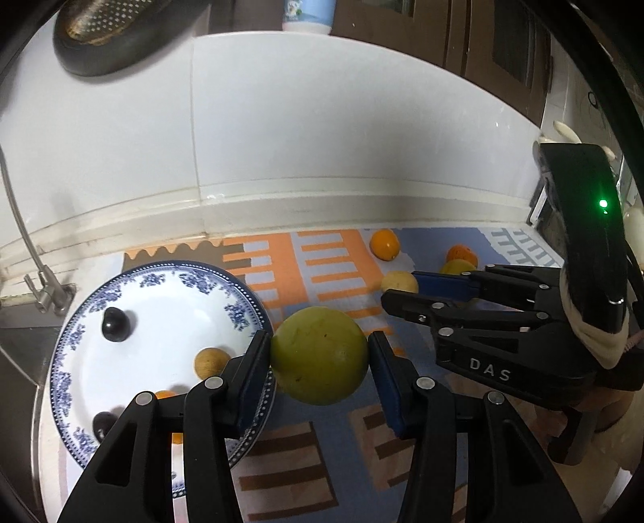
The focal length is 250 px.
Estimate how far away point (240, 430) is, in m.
0.065
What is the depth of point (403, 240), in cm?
31.3
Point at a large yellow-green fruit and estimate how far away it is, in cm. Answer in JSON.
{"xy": [318, 347], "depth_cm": 10.2}
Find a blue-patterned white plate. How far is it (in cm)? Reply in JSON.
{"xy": [184, 307], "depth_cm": 19.6}
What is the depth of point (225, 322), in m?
0.187
